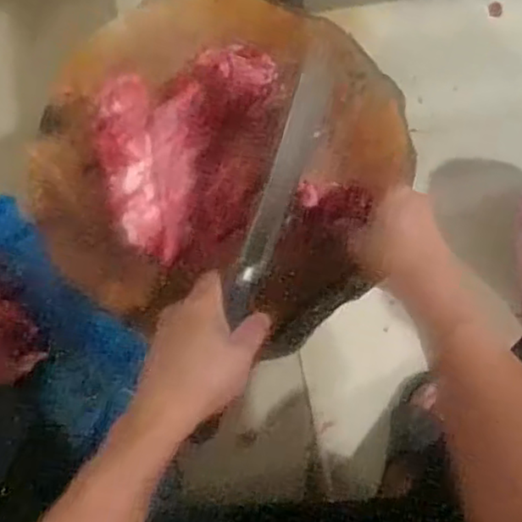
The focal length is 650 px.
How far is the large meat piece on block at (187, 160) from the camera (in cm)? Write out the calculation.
Edge pixels: (200, 54), (200, 272)
Physical size ≈ 20.8 cm
Size in pixels = 272 - 54 = 218 px
Distance from the camera = focal length · physical size / size in pixels = 650 · 20.8 / 218 = 62.0 cm
